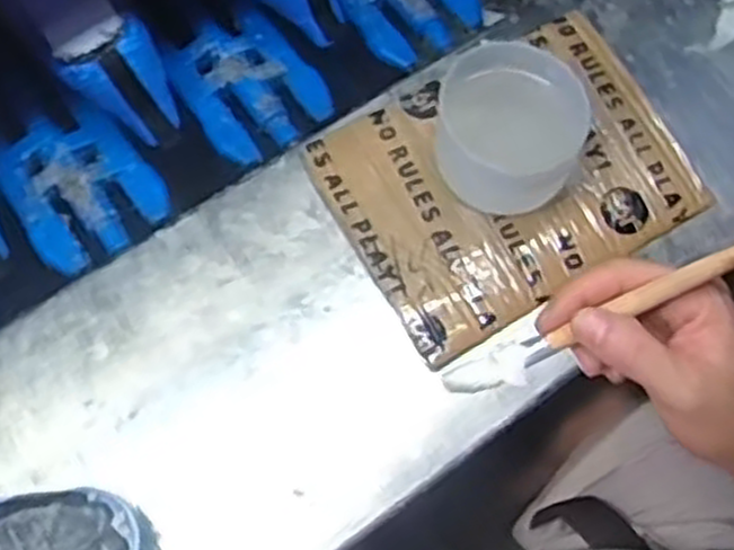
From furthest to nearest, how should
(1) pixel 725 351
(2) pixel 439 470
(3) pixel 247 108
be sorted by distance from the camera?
(3) pixel 247 108, (2) pixel 439 470, (1) pixel 725 351

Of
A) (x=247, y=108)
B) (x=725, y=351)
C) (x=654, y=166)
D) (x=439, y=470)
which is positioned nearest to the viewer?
(x=725, y=351)

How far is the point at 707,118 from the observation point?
0.632 meters

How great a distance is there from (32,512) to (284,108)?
1.057 ft

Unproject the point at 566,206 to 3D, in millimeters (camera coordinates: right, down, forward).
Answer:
(136, -46, 596)

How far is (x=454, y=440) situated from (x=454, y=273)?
0.108 meters

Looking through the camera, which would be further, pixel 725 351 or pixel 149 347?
pixel 149 347

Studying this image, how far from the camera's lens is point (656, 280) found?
1.321 ft

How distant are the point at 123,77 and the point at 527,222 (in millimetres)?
282

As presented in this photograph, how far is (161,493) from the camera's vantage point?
56.2cm

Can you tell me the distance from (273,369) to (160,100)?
200 mm

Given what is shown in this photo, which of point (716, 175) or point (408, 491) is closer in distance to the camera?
point (408, 491)

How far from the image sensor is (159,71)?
62.1cm

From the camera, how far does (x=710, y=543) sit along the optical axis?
60.7 cm

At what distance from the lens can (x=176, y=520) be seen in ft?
1.832

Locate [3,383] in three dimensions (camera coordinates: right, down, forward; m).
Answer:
(-0.221, 0.067, 0.575)

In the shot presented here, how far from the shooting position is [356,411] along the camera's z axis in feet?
1.868

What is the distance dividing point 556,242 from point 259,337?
0.205 m

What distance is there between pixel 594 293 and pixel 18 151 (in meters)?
0.447

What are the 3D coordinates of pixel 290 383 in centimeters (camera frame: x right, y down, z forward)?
(-4.7, 6.9, 57.5)

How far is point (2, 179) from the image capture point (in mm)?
665

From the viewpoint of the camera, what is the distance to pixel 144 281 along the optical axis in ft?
1.962

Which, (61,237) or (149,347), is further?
(61,237)
